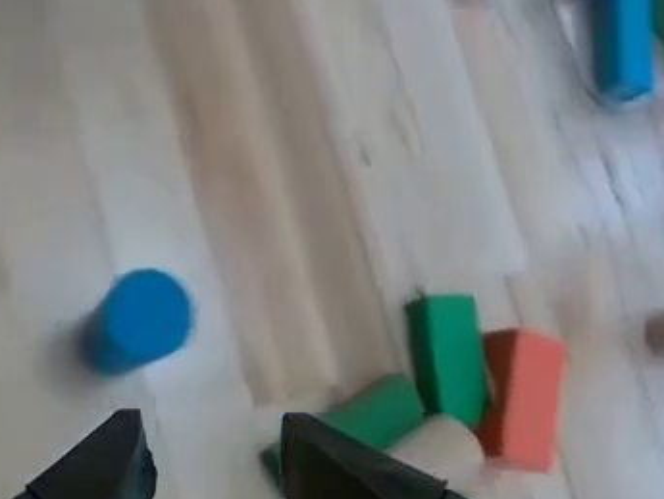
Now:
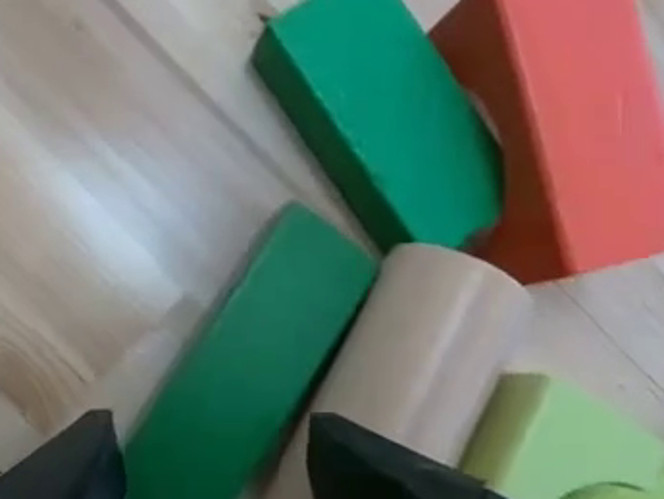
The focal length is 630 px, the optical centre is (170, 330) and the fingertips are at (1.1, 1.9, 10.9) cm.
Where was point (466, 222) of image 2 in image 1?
[466, 416]
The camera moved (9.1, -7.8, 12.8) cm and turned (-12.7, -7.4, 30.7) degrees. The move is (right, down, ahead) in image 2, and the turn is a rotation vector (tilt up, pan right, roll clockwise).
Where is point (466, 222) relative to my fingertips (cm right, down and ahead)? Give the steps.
Match in image 1: (466, 416)
Lens distortion: small
With the camera's turn undone = (466, 416) rotated by (12.7, 7.4, -30.7) degrees = (542, 81)
Disparity in y = 81 - 222 = -141 px
Pixels from centre = 81 - 330 = -249 px
Depth = (focal length * move down - pixels from centre * move ahead) / disparity = (630 * (-7.8) - (-249) * 12.8) / (-141) = (-4914 - (-3187.2)) / (-141) = -1726.8 / (-141) = 12.2 cm
Right of the camera = (x - centre x) * depth / focal length = (466 - 170) * 12.2 / 630 = 5.7 cm
Down from the camera = (y - centre y) * depth / focal length = (222 - 330) * 12.2 / 630 = -2.1 cm
From the fingertips = (right, down, depth) - fingertips = (5.7, -2.1, 12.2) - (1.1, 1.9, 10.9) = (4.6, -4.0, 1.3) cm
If I closed now, would that point be between the fingertips? no
